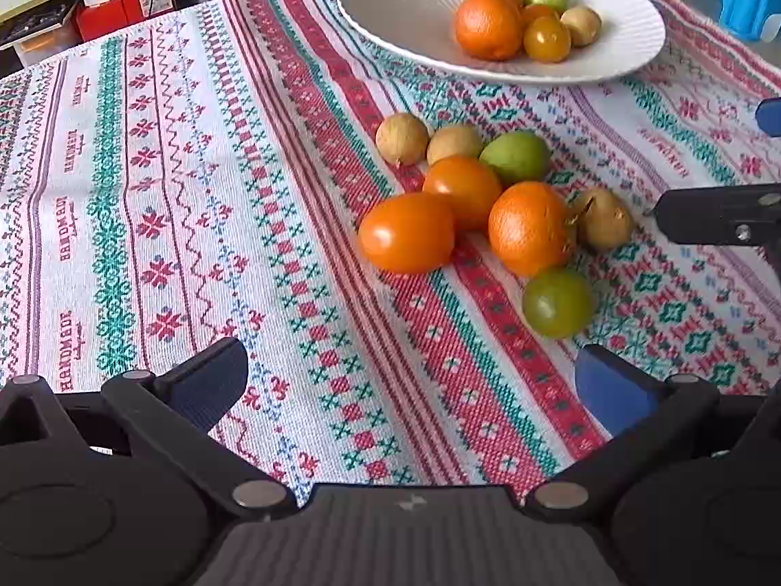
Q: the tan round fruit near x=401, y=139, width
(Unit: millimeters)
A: 24 millimeters
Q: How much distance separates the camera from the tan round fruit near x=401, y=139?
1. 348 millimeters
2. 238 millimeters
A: 2.
